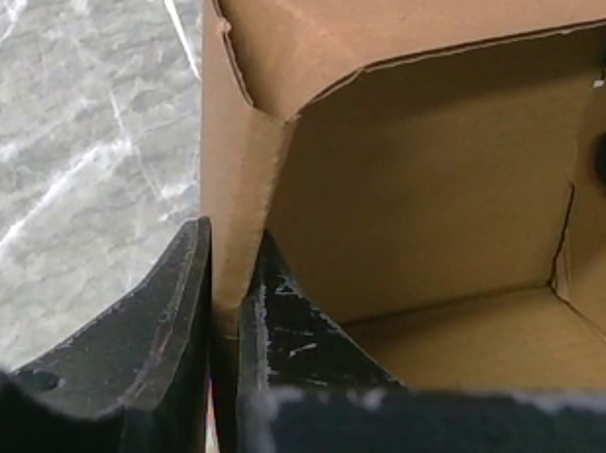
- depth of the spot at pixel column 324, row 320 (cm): 9.8
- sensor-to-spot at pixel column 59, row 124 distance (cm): 30.5
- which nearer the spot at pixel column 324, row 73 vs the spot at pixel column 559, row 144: spot at pixel column 324, row 73
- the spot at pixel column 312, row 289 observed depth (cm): 19.5
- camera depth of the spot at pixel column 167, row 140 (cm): 30.5
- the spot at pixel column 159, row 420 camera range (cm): 6.4
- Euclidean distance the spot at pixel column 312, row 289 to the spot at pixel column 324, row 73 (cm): 10.4
